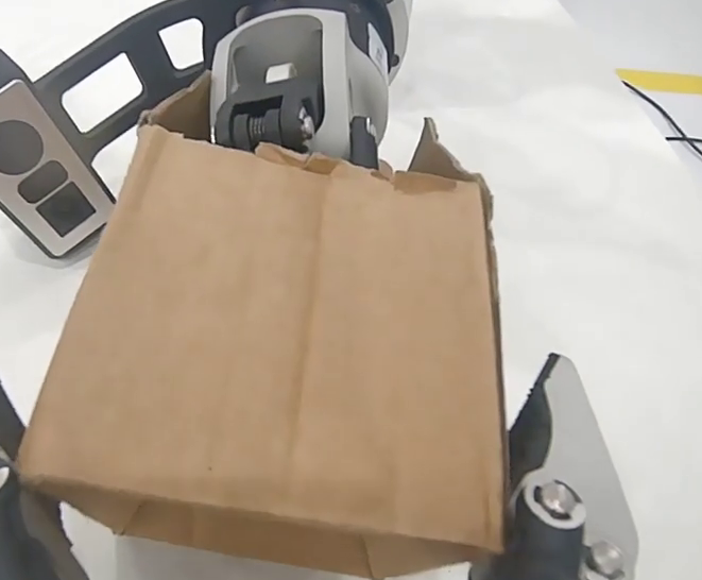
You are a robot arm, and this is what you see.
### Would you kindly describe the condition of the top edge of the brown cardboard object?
Its top edge is torn and ragged.

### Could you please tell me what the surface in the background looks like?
It is a plain white surface with a few soft creases.

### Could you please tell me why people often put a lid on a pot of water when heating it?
A lid keeps heat in, so the water comes to the boil faster.

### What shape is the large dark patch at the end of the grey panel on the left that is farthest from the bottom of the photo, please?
It is round.

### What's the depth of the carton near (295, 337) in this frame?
9.4 centimetres

